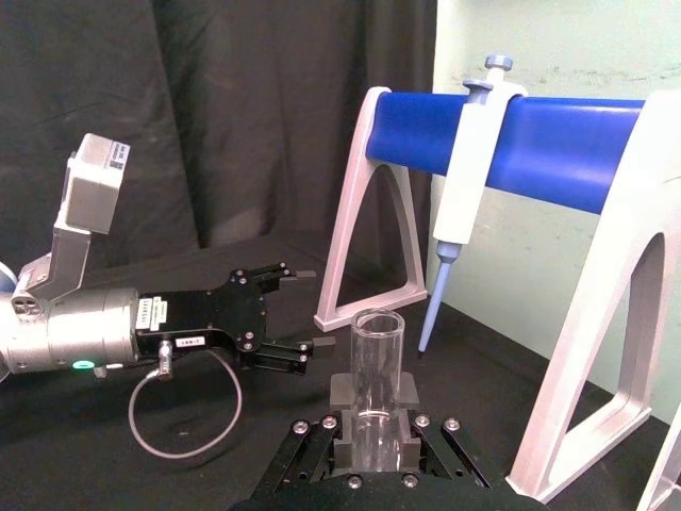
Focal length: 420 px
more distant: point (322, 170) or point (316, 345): point (322, 170)
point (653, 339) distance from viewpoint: 31.5 centimeters
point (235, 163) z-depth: 74.1 centimeters
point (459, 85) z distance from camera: 80.2 centimeters
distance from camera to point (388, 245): 95.1 centimeters
